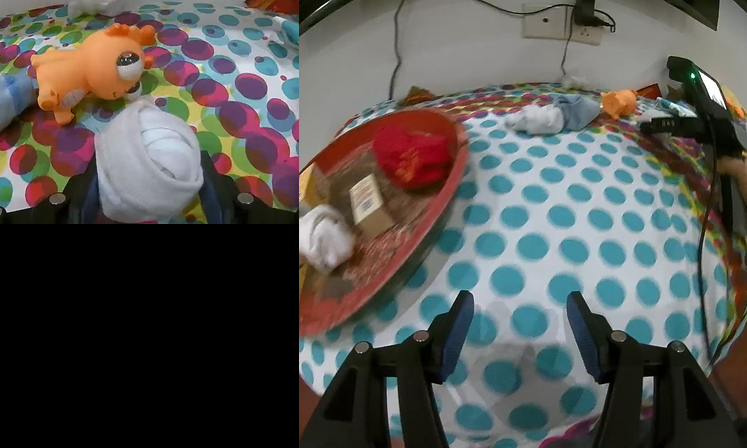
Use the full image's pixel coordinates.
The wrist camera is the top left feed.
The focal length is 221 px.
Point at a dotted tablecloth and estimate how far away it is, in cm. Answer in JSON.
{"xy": [277, 144], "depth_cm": 12.9}
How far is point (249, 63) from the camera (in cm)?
17.9
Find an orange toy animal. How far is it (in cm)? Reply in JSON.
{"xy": [94, 72], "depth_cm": 12.5}
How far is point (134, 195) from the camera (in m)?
0.08
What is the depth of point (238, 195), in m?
0.08
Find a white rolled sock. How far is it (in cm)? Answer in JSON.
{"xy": [151, 160], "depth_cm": 8.1}
